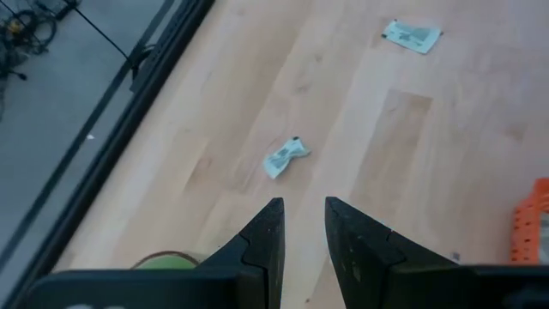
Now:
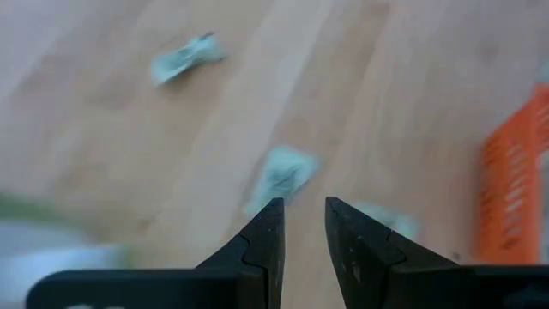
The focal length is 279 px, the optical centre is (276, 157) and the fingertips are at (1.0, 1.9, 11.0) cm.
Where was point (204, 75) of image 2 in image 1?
[298, 168]
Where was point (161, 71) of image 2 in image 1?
[270, 168]
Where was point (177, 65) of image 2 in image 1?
[279, 164]
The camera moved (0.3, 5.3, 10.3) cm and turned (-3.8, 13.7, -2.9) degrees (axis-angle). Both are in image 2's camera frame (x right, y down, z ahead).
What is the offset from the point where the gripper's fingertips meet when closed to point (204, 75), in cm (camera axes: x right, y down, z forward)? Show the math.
Same point in image 1: (298, 168)
Lens distortion: small
Corrected for the turn = (298, 168) rotated by (3.8, -13.7, 2.9) degrees = (231, 149)
Parallax in y = 149 - 75 = 74 px
Pixels from centre = 149 - 157 = -8 px
Depth = (focal length × move down - pixels from centre × move ahead) / parallax = (279 × 5.3 - (-8) × 10.3) / 74 = (1478.7 - (-82.4)) / 74 = 1561.1 / 74 = 21.1 cm
Right of the camera = (x - centre x) × depth / focal length = (204 - 276) × 21.1 / 279 = -5.4 cm
Down from the camera = (y - centre y) × depth / focal length = (75 - 157) × 21.1 / 279 = -6.2 cm
Offset = (right, down, depth) - fingertips = (-5.4, -6.2, 21.1) - (1.0, 1.9, 11.0) = (-6.4, -8.1, 10.1) cm
Between the fingers? no
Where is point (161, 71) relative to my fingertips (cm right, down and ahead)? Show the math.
Same point in image 1: (270, 168)
Lens distortion: small
Corrected for the turn = (270, 168) rotated by (3.8, -13.7, 2.9) degrees = (202, 147)
Parallax in y = 147 - 71 = 76 px
Pixels from centre = 147 - 157 = -10 px
Depth = (focal length × move down - pixels from centre × move ahead) / parallax = (279 × 5.3 - (-10) × 10.3) / 76 = (1478.7 - (-103)) / 76 = 1581.7 / 76 = 20.8 cm
Right of the camera = (x - centre x) × depth / focal length = (161 - 276) × 20.8 / 279 = -8.6 cm
Down from the camera = (y - centre y) × depth / focal length = (71 - 157) × 20.8 / 279 = -6.4 cm
Offset = (right, down, depth) - fingertips = (-8.6, -6.4, 20.8) - (1.0, 1.9, 11.0) = (-9.6, -8.3, 9.8) cm
Between the fingers? no
